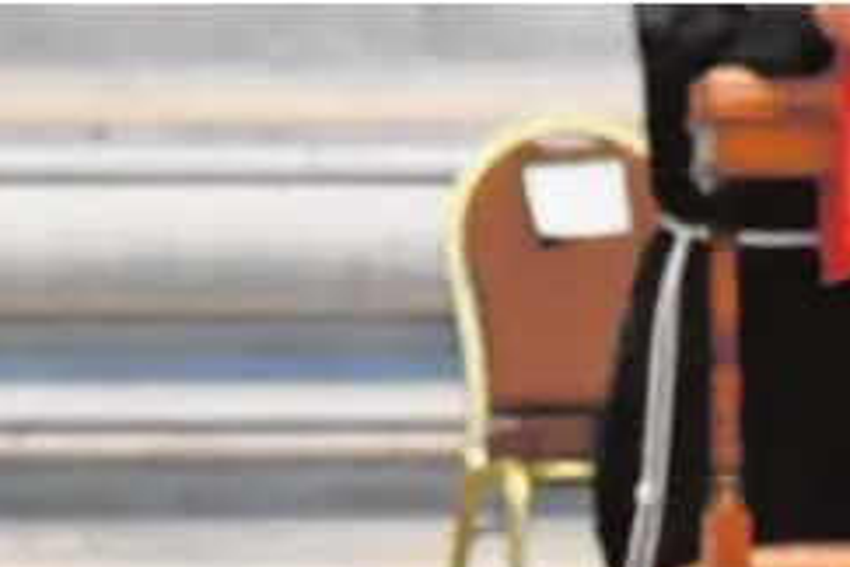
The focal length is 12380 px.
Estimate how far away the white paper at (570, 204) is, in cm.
2121.9
